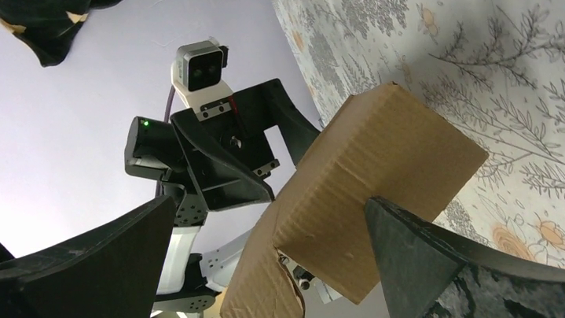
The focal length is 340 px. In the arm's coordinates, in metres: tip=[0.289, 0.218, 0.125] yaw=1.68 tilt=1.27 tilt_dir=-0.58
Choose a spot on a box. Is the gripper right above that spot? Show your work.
Box: at (387, 152)
Where the gripper would land: (381, 145)
Error right in the image ≈ 0.005 m
Error up in the image ≈ -0.003 m
Image right, in the arm's axes = (cos(yaw), sin(yaw)) = (cos(1.68), sin(1.68)) = (-0.109, 0.994)
Image up, in the arm's axes = (-sin(yaw), cos(yaw)) = (-0.994, -0.109)
Move = error right × image right + error up × image up = 0.005 × (-0.109, 0.994) + (-0.003) × (-0.994, -0.109) = (0.002, 0.005) m
Goal = tip + move = (0.289, 0.218) + (0.002, 0.005) = (0.291, 0.223) m
Distance to move = √(0.002² + 0.005²) = 0.005 m
Lined up (within 0.02 m)? 0.005 < 0.02, so yes
